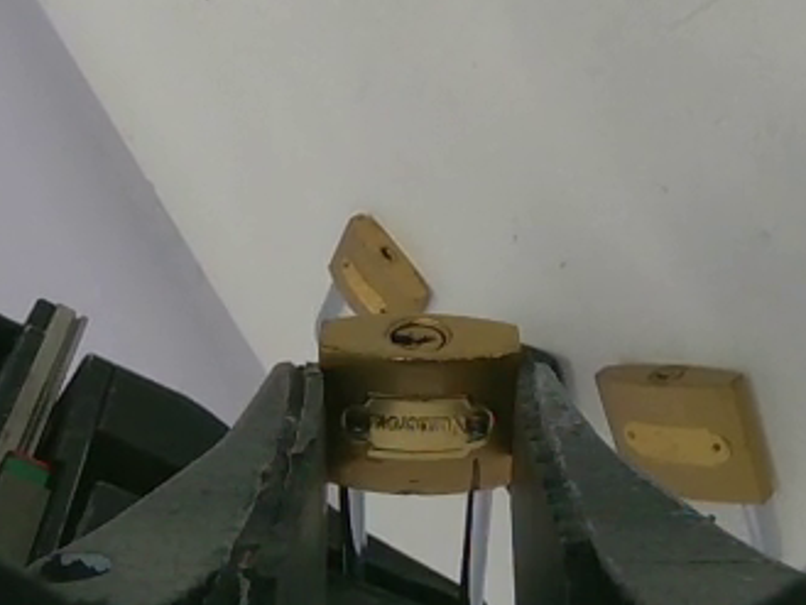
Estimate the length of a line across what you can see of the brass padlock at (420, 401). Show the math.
True size ≈ 2.6 cm
Edges: (420, 314), (420, 493)
Apparent size = 493 - 314 = 179 px
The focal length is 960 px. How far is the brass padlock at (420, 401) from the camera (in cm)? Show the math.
Distance = focal length * true size / apparent size = 960 * 2.6 / 179 = 13.9 cm
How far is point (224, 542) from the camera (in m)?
0.080
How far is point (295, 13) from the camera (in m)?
0.477
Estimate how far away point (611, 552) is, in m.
0.077
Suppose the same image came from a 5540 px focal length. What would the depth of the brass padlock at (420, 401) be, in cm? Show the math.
Distance = focal length * true size / apparent size = 5540 * 2.6 / 179 = 80.5 cm
